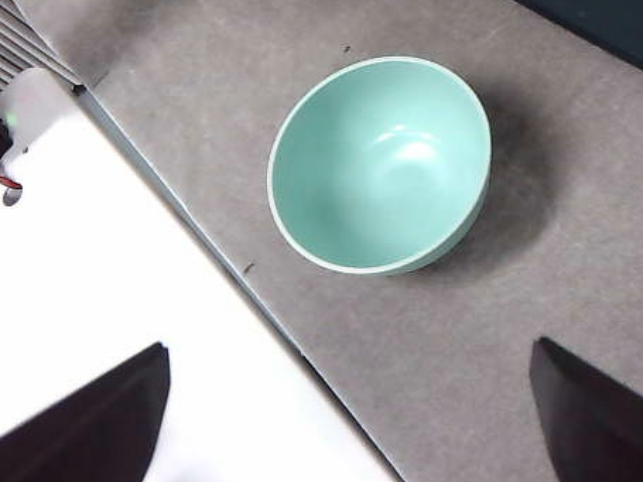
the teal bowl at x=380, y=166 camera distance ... 373 millimeters
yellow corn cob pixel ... No yellow corn cob visible
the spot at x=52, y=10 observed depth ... 562 millimeters
